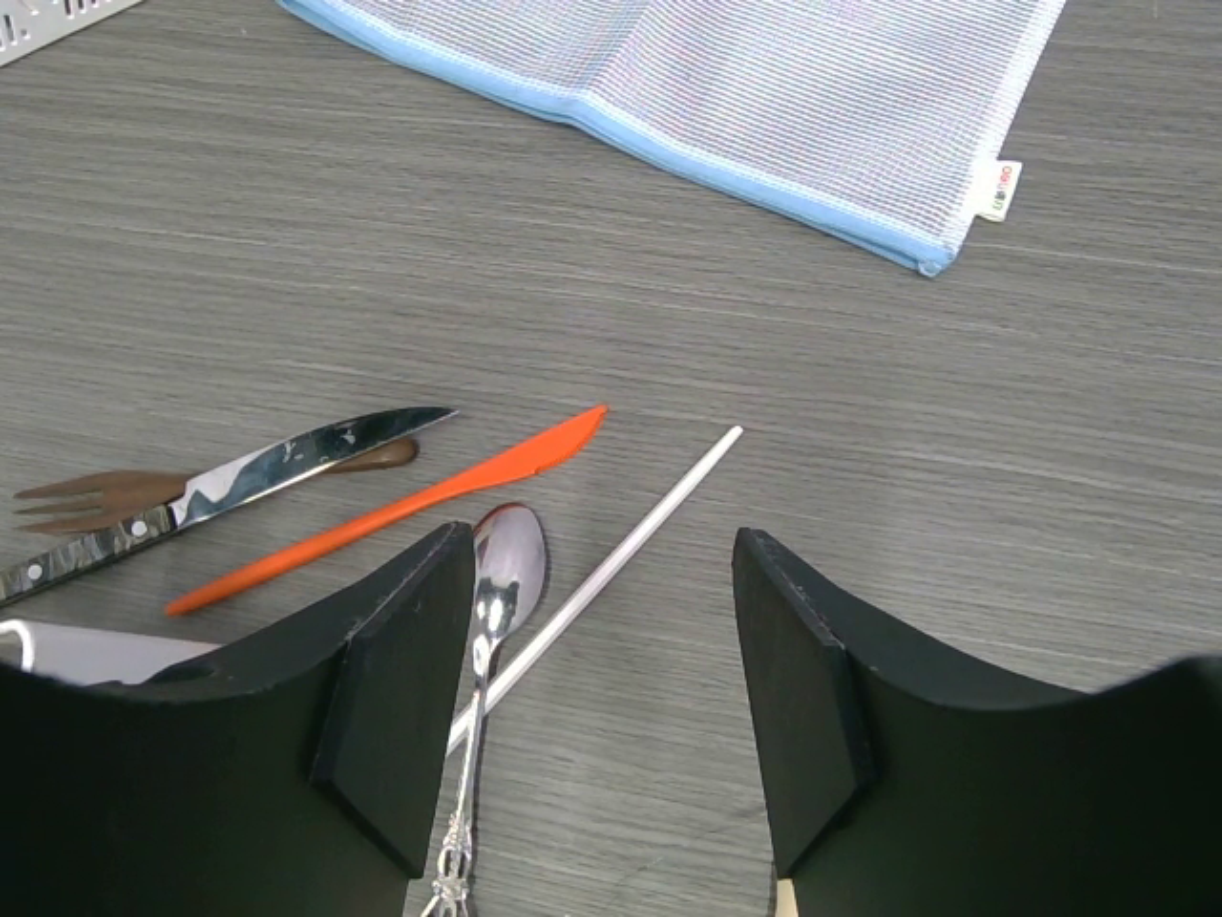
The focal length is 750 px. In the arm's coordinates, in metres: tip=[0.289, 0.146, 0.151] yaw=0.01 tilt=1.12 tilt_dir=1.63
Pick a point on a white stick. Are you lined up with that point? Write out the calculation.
White stick: pixel (621, 545)
Where the gripper would land, going straight down: (645, 594)
Error right in the picture ≈ -0.009 m
Error up in the picture ≈ 0.018 m
Picture right, in the arm's axes = (cos(yaw), sin(yaw)) = (cos(0.01), sin(0.01)) = (1.000, 0.010)
Picture up, in the arm's axes = (-sin(yaw), cos(yaw)) = (-0.010, 1.000)
Move = error right × picture right + error up × picture up = -0.009 × (1.000, 0.010) + 0.018 × (-0.010, 1.000) = (-0.009, 0.018) m
Goal = tip + move = (0.289, 0.146) + (-0.009, 0.018) = (0.280, 0.164) m
Distance to move = √((-0.009)² + 0.018²) = 0.02012 m
Lined up (within 0.02 m)? 0.02012 ≥ 0.02, so no
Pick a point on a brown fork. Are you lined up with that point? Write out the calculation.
Brown fork: pixel (77, 501)
Where the gripper would land, going straight down: (645, 594)
Error right in the picture ≈ -0.232 m
Error up in the picture ≈ 0.037 m
Picture right, in the arm's axes = (cos(yaw), sin(yaw)) = (cos(0.01), sin(0.01)) = (1.000, 0.010)
Picture up, in the arm's axes = (-sin(yaw), cos(yaw)) = (-0.010, 1.000)
Move = error right × picture right + error up × picture up = -0.232 × (1.000, 0.010) + 0.037 × (-0.010, 1.000) = (-0.232, 0.035) m
Goal = tip + move = (0.289, 0.146) + (-0.232, 0.035) = (0.057, 0.181) m
Distance to move = √((-0.232)² + 0.035²) = 0.235 m
Lined up (within 0.02 m)? 0.235 ≥ 0.02, so no
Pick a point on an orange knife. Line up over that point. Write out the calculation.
Orange knife: pixel (382, 507)
Where the gripper would land, going straight down: (645, 594)
Error right in the picture ≈ -0.103 m
Error up in the picture ≈ 0.034 m
Picture right, in the arm's axes = (cos(yaw), sin(yaw)) = (cos(0.01), sin(0.01)) = (1.000, 0.010)
Picture up, in the arm's axes = (-sin(yaw), cos(yaw)) = (-0.010, 1.000)
Move = error right × picture right + error up × picture up = -0.103 × (1.000, 0.010) + 0.034 × (-0.010, 1.000) = (-0.103, 0.033) m
Goal = tip + move = (0.289, 0.146) + (-0.103, 0.033) = (0.186, 0.179) m
Distance to move = √((-0.103)² + 0.033²) = 0.108 m
Lined up to begin with (within 0.02 m)? 0.108 ≥ 0.02, so no
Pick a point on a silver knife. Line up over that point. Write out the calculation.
Silver knife: pixel (287, 459)
Where the gripper would land, going straight down: (645, 594)
Error right in the picture ≈ -0.138 m
Error up in the picture ≈ 0.051 m
Picture right, in the arm's axes = (cos(yaw), sin(yaw)) = (cos(0.01), sin(0.01)) = (1.000, 0.010)
Picture up, in the arm's axes = (-sin(yaw), cos(yaw)) = (-0.010, 1.000)
Move = error right × picture right + error up × picture up = -0.138 × (1.000, 0.010) + 0.051 × (-0.010, 1.000) = (-0.139, 0.050) m
Goal = tip + move = (0.289, 0.146) + (-0.139, 0.050) = (0.150, 0.196) m
Distance to move = √((-0.139)² + 0.050²) = 0.148 m
Lined up to begin with (within 0.02 m)? 0.148 ≥ 0.02, so no
